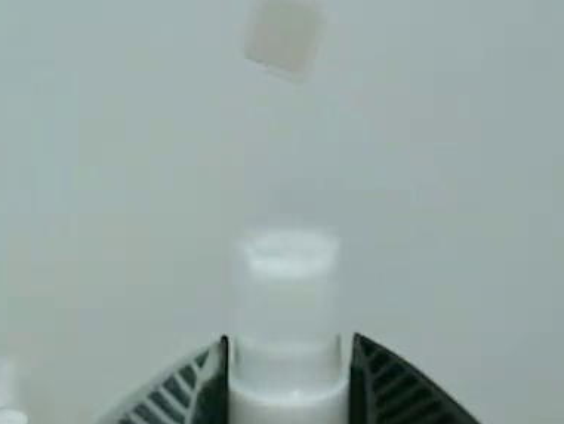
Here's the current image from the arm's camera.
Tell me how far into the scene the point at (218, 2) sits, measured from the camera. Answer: 50 centimetres
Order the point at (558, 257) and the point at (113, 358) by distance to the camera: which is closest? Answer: the point at (113, 358)
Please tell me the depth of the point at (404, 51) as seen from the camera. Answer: 56 centimetres
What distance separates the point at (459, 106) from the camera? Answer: 59 centimetres
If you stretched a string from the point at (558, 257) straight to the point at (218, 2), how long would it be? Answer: 41 centimetres
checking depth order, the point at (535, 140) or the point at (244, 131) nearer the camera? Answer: the point at (244, 131)
